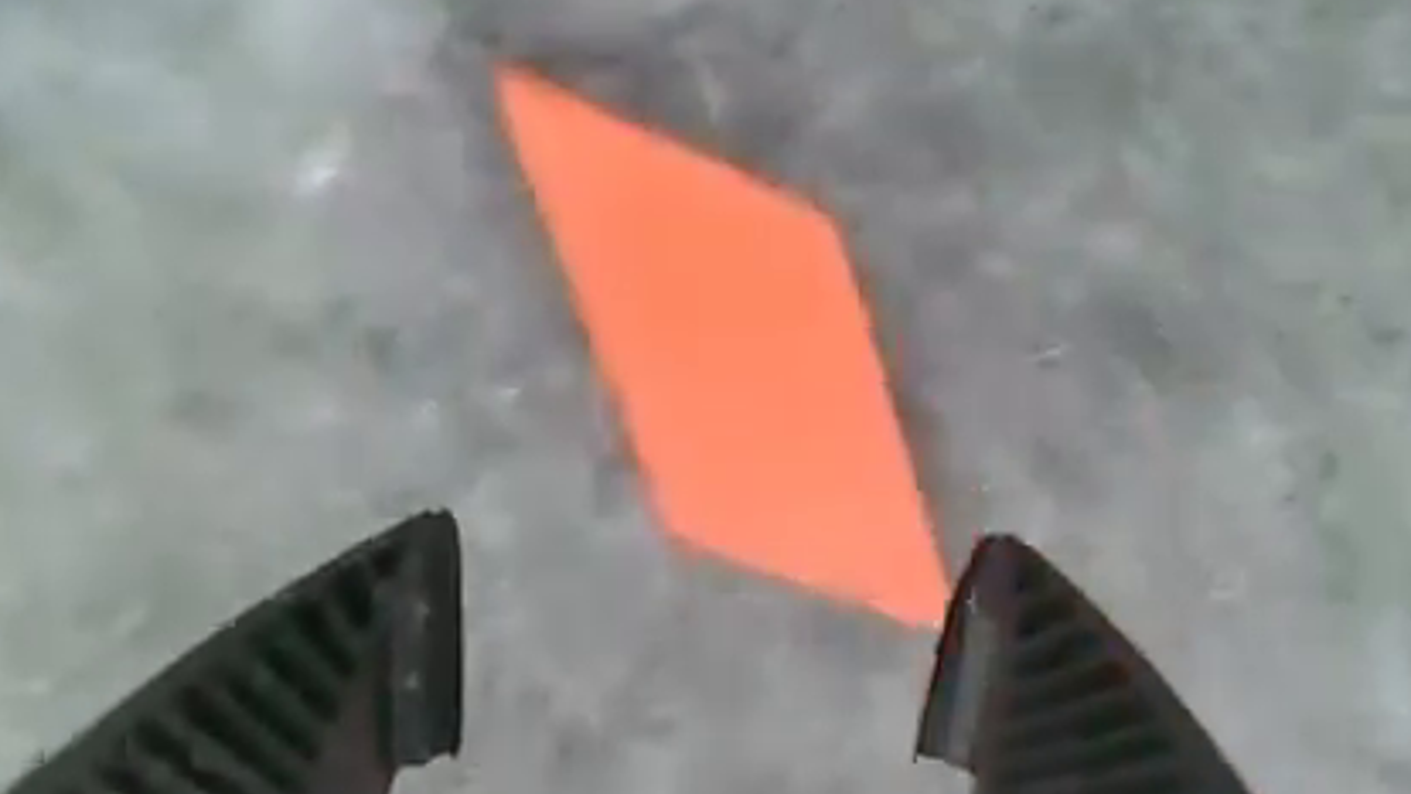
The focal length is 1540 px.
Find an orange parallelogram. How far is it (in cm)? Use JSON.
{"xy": [714, 284], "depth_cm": 15.9}
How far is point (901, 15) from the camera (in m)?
0.15
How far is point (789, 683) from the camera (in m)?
0.18
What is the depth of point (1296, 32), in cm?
15.7
